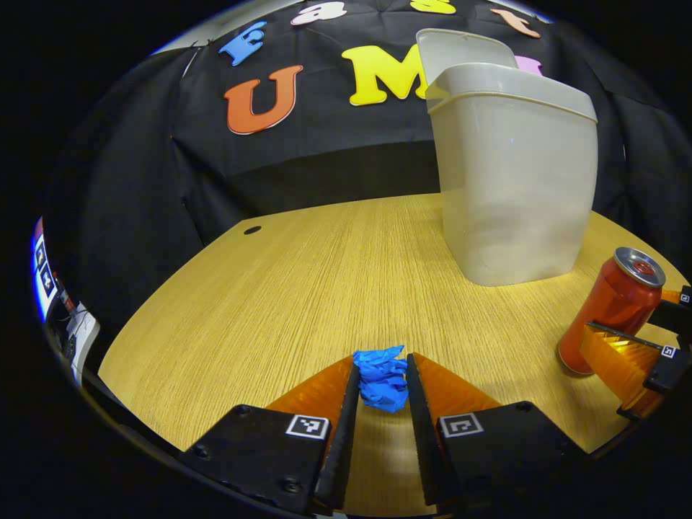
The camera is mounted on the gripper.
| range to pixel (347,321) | 0.233 meters. |
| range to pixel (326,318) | 0.244 meters. |
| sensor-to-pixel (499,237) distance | 0.198 meters. |
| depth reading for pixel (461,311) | 0.209 meters. |
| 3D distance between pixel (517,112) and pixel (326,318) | 0.305 meters. |
